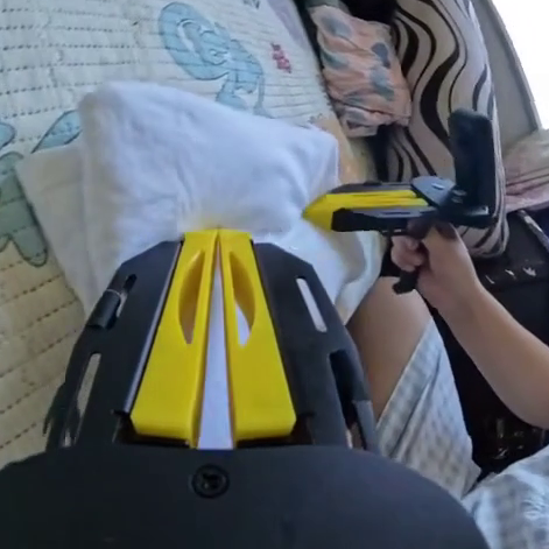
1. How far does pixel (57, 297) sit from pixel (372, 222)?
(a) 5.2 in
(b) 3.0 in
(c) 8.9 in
c
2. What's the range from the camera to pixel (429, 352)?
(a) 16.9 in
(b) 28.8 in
a
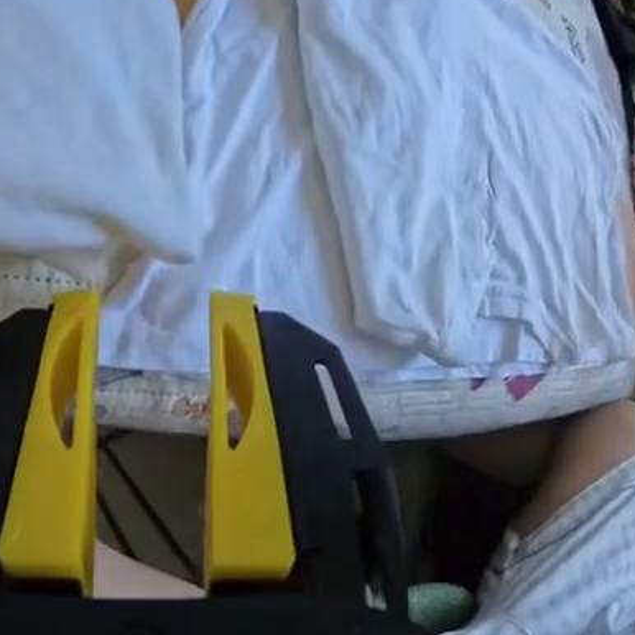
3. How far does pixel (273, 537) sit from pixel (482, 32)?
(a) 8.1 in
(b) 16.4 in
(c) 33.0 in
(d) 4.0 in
b
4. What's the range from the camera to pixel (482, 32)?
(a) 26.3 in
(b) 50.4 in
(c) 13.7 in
c
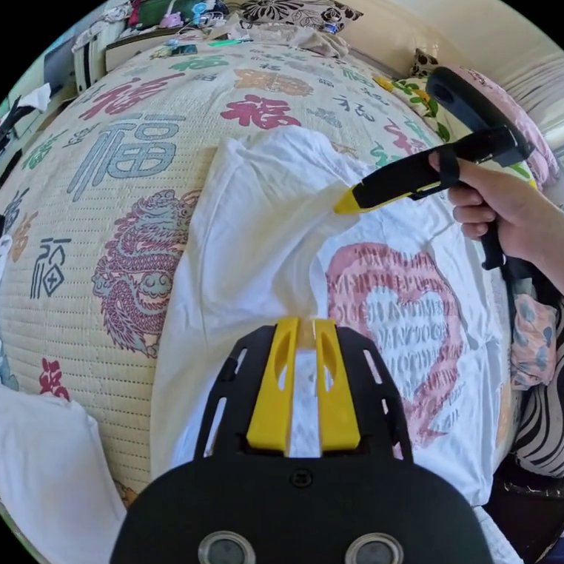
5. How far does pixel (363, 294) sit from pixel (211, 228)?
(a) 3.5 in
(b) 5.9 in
b
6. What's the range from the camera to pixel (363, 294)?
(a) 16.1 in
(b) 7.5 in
b
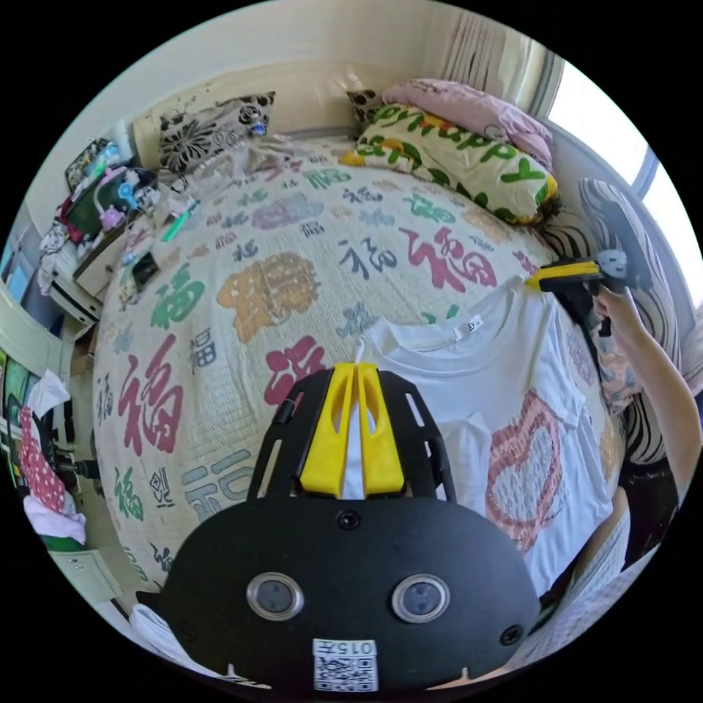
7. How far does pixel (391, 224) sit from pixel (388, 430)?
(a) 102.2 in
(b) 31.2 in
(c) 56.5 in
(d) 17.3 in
d
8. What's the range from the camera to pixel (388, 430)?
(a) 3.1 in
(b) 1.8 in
a
